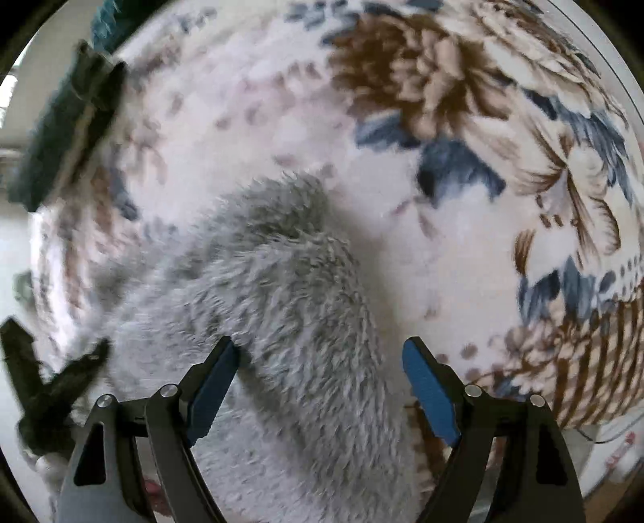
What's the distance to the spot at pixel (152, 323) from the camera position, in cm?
About 15.5 cm

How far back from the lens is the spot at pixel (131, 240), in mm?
About 182 mm

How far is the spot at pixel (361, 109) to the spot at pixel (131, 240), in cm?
About 22.1 cm

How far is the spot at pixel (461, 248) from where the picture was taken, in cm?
About 12.8 cm

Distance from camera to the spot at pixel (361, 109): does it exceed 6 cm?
Yes

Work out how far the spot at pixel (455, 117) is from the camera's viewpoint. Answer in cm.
About 12.0 cm

